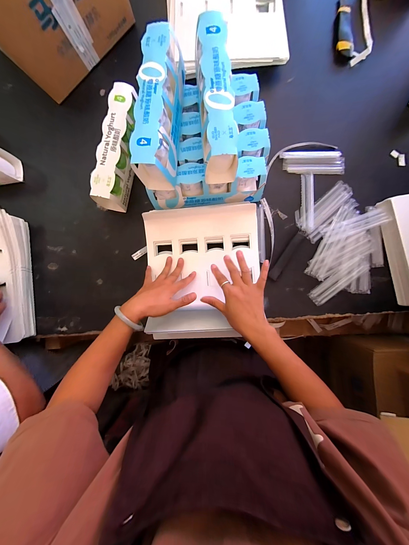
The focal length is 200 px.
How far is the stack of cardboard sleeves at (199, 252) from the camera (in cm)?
49.6
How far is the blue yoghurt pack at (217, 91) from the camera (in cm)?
39.3
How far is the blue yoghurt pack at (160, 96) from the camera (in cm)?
40.5
